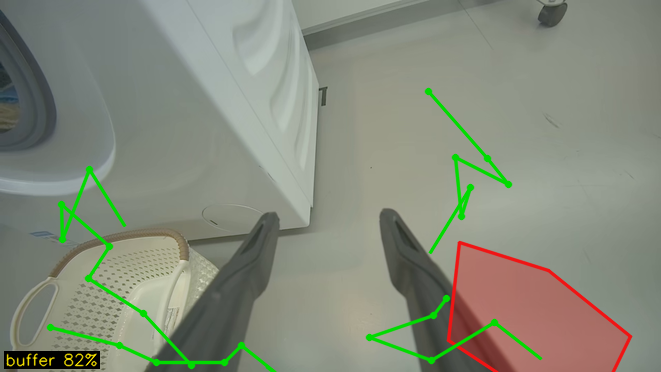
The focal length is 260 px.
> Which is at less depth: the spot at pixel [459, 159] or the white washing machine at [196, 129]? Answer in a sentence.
In the depth comparison of the spot at pixel [459, 159] and the white washing machine at [196, 129], the closer one is the white washing machine at [196, 129].
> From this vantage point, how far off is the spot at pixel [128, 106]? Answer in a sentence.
The camera sees the spot at pixel [128, 106] at a depth of 23 cm.
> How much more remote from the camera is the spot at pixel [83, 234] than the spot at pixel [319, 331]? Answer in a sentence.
The spot at pixel [83, 234] is more remote from the camera than the spot at pixel [319, 331] by 11 cm.
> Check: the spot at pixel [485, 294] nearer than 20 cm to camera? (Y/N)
N
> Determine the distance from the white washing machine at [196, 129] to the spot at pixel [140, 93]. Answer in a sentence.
The 3D distance between the white washing machine at [196, 129] and the spot at pixel [140, 93] comes to 5 cm.
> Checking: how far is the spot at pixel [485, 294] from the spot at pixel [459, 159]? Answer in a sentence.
The spot at pixel [459, 159] lies at a distance from the spot at pixel [485, 294] of about 23 cm.
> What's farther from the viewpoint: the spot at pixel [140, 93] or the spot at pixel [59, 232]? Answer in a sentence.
Of the spot at pixel [140, 93] and the spot at pixel [59, 232], the more distant from the viewpoint is the spot at pixel [59, 232].
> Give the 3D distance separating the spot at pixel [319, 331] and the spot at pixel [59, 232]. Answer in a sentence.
In the real scene, the spot at pixel [319, 331] and the spot at pixel [59, 232] are separated by 53 cm, point to point.
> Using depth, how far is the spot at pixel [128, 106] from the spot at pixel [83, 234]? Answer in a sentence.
A string stretched from the spot at pixel [128, 106] to the spot at pixel [83, 234] would measure 42 cm.
